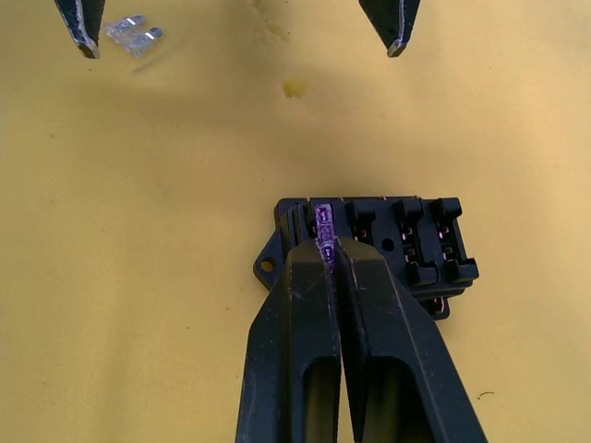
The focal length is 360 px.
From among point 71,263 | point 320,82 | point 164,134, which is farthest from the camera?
point 320,82

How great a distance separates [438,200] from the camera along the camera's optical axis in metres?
0.139

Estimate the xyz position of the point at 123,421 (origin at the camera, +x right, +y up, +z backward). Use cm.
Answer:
(-5.4, -6.2, -11.0)

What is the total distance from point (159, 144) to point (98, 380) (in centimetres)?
8.6

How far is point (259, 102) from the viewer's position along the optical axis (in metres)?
0.161

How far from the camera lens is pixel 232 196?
0.143 meters

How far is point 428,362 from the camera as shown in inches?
2.33

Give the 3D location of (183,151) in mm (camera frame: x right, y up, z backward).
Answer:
(-46, 27, -144)

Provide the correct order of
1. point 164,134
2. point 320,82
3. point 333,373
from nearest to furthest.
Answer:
point 333,373
point 164,134
point 320,82

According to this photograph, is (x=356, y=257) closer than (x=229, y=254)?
Yes

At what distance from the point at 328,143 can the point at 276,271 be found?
0.209 feet

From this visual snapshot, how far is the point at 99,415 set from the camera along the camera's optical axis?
11.0 centimetres

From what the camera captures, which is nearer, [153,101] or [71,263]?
[71,263]

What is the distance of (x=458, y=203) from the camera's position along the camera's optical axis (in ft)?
0.449

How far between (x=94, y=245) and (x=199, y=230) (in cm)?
3.6

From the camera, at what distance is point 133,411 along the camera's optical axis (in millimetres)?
112

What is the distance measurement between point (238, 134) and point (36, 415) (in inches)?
4.60

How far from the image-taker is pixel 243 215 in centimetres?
14.1

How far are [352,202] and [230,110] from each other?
66 mm

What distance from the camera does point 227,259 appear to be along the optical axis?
0.134 meters

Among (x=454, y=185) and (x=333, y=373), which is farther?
(x=454, y=185)

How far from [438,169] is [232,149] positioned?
0.096 meters

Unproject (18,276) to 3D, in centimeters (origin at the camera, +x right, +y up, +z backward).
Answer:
(-9.1, -1.8, -11.7)
